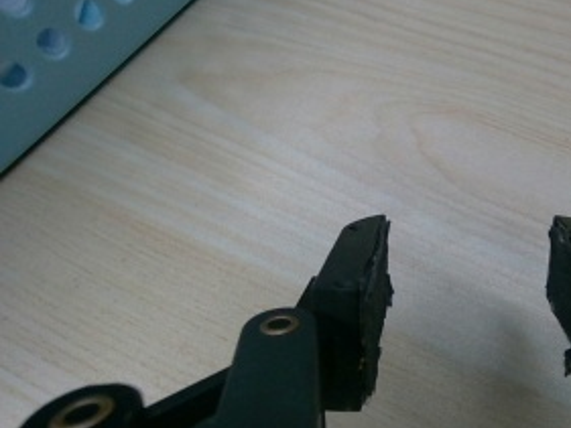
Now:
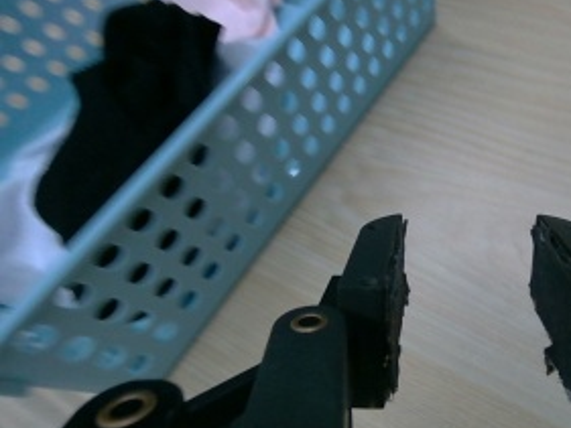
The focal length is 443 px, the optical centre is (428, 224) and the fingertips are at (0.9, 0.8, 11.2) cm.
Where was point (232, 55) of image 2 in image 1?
out of view
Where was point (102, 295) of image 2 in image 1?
out of view
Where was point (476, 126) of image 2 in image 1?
out of view
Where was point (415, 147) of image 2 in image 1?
[286, 16]
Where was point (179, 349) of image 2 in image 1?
out of view
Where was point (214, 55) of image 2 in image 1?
out of view
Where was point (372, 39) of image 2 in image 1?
out of view
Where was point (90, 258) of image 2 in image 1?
out of view
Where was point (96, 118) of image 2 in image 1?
out of view
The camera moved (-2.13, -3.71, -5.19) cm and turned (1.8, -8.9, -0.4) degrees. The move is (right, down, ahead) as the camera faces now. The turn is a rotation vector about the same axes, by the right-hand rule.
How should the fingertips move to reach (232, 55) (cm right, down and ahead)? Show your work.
Same point in image 1: out of view, so can't triangulate
Estimated depth ≈ 26.8 cm
Right of the camera ≈ -12.0 cm
Down from the camera ≈ -10.3 cm
From the fingertips = (right, down, depth) − fingertips = (-12.0, -10.3, 26.8) − (0.9, 0.8, 11.2) = (-12.9, -11.1, 15.6) cm
Is that point where the fingertips would close? no
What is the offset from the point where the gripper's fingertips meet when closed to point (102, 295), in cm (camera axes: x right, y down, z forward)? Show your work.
Same point in image 1: out of view, so can't triangulate
Estimated depth ≈ 14.6 cm
Right of the camera ≈ -10.9 cm
Down from the camera ≈ 2.4 cm
From the fingertips = (right, down, depth) − fingertips = (-10.9, 2.4, 14.6) − (0.9, 0.8, 11.2) = (-11.8, 1.6, 3.4) cm
Is that point where the fingertips would close? no
